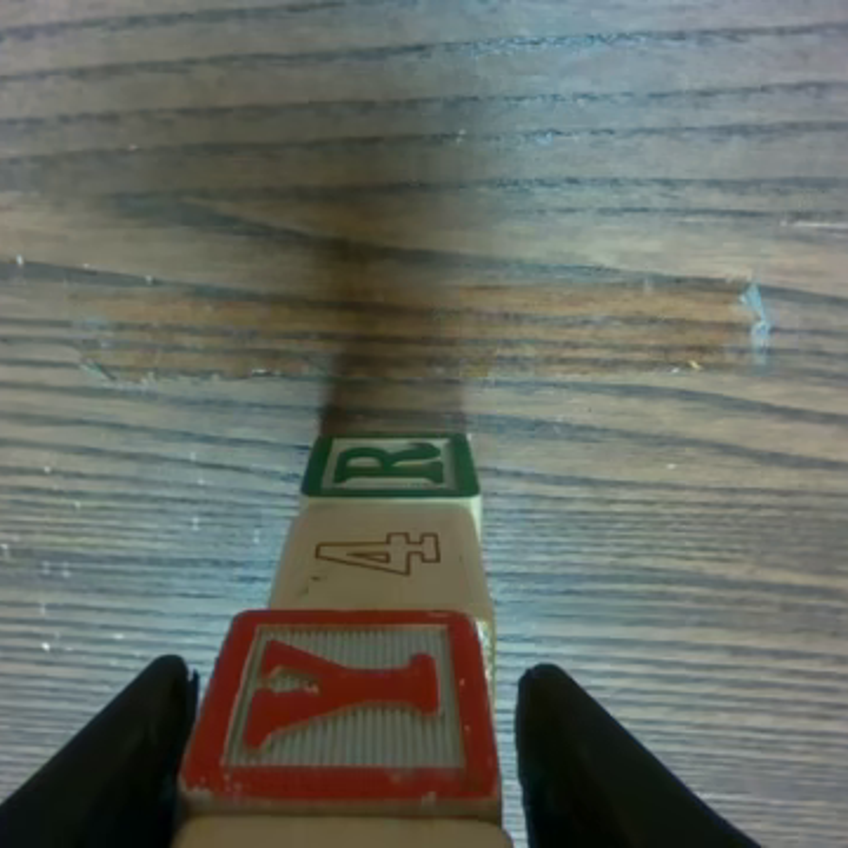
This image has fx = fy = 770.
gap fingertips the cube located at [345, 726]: 2.1 centimetres
